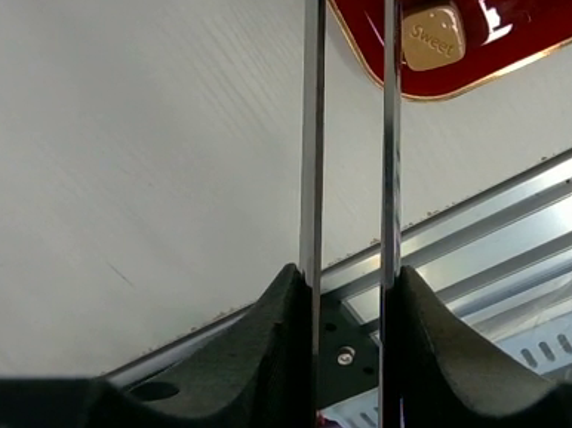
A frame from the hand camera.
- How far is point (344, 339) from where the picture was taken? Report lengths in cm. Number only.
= 33.1
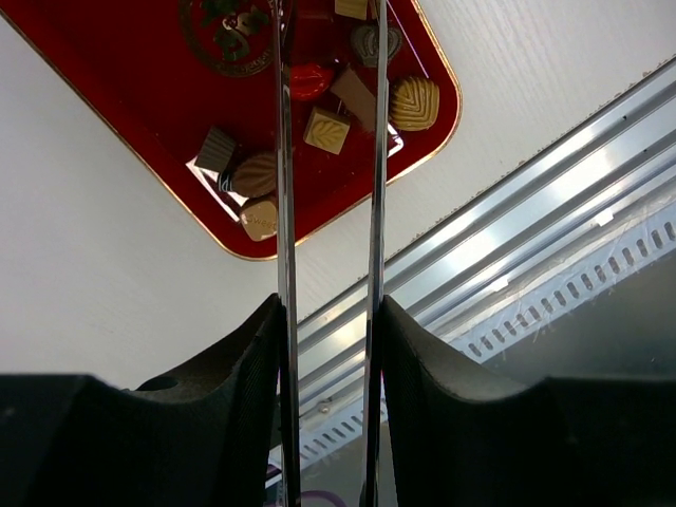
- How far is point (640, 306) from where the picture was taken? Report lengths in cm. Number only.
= 32.5
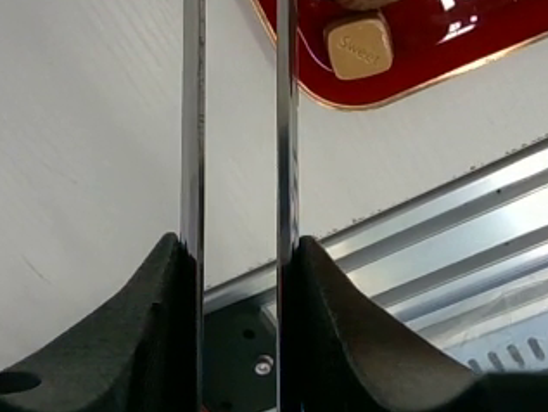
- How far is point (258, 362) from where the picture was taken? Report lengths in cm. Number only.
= 38.0
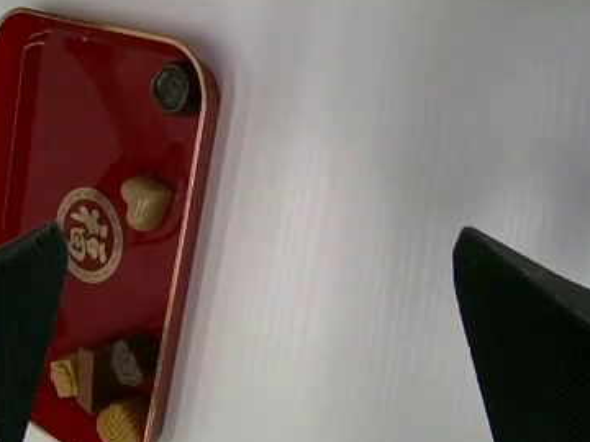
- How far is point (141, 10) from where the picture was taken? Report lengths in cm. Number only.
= 33.0
